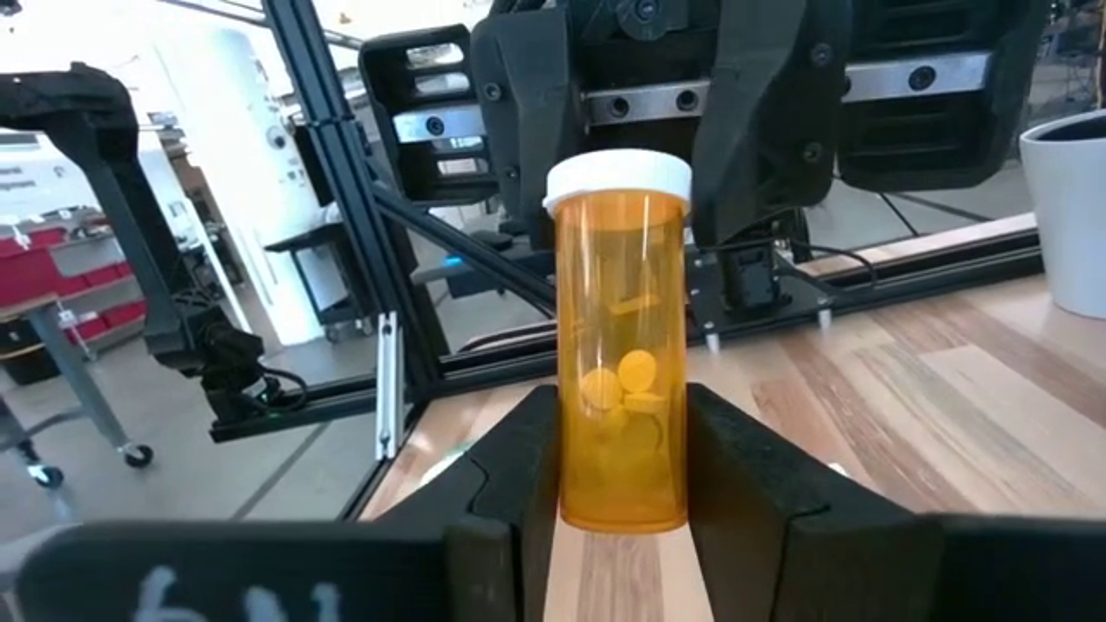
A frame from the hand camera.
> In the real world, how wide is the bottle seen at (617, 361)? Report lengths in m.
0.022
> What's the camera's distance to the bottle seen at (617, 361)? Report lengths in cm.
9.3
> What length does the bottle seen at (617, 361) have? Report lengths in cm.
6.4
